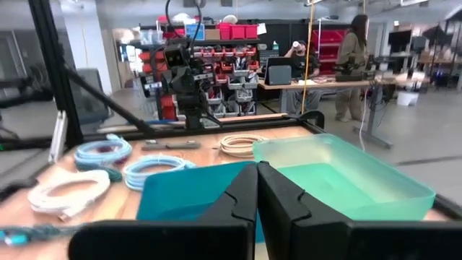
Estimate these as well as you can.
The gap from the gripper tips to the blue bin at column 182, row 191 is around 32cm.
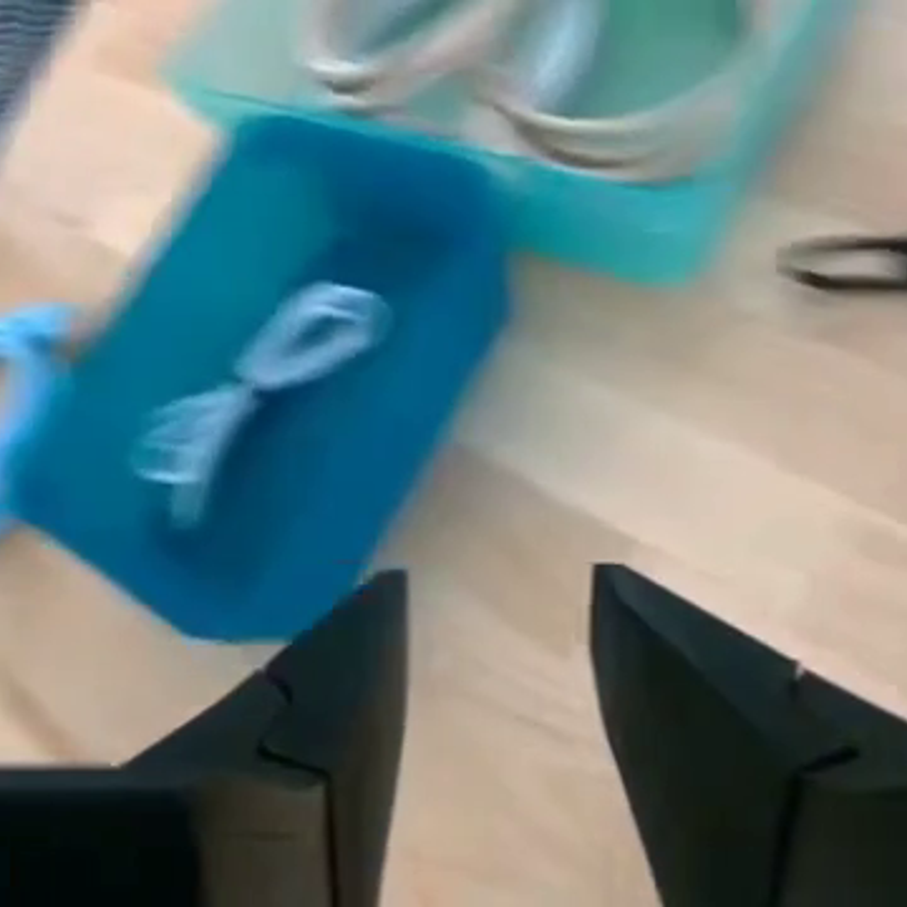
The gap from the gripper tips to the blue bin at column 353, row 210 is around 29cm.
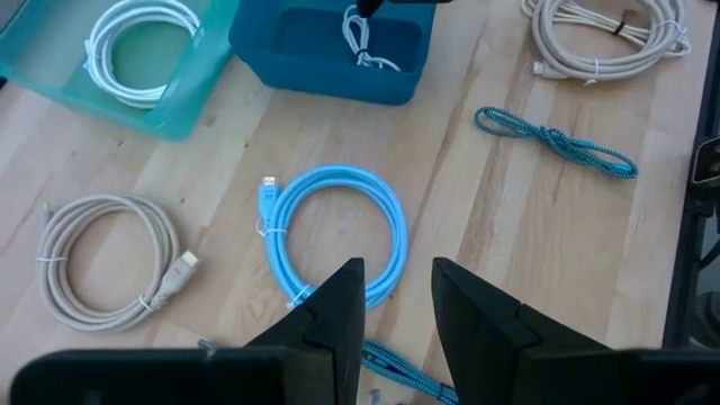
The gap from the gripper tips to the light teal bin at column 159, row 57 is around 43cm.
